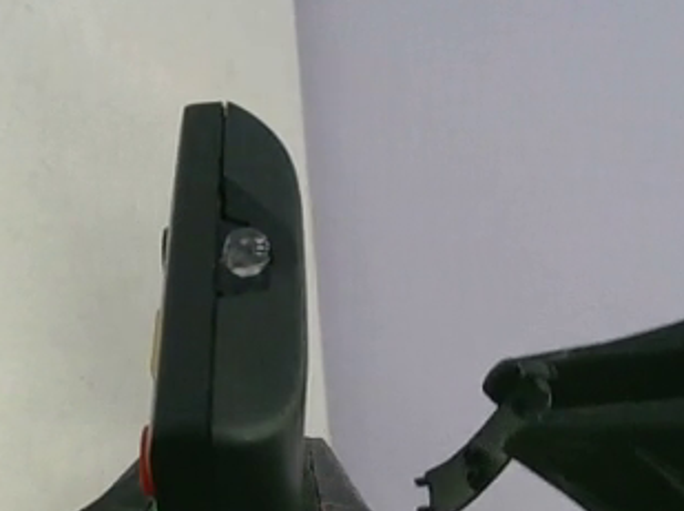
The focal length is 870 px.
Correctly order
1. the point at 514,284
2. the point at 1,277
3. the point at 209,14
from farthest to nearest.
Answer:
the point at 514,284 → the point at 209,14 → the point at 1,277

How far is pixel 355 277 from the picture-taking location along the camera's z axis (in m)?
0.909

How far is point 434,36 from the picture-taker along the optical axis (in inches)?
37.20

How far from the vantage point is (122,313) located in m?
0.435

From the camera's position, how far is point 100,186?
0.430 metres

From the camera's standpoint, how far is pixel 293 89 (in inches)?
35.29

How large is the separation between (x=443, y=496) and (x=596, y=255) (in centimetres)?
63.0

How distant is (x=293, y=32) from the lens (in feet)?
3.051

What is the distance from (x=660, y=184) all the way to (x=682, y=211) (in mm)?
33

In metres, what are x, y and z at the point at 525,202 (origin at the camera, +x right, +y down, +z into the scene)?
(0.180, -0.051, 0.888)

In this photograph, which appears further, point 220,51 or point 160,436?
point 220,51

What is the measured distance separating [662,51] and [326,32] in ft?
1.119

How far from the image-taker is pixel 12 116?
0.357 metres

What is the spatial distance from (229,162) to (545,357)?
0.680 ft

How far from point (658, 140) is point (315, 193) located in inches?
13.40

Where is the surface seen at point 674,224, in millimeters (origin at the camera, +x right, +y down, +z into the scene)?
(313, -27, 854)

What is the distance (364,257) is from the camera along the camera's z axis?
91.2cm

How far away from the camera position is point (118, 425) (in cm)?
41.0

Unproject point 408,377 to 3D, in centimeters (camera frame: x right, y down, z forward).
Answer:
(6.6, 12.3, 87.5)

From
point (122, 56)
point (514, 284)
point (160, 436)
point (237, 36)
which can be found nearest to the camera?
point (160, 436)

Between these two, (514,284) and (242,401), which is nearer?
(242,401)

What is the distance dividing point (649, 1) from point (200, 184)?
2.934 feet

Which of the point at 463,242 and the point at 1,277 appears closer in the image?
the point at 1,277
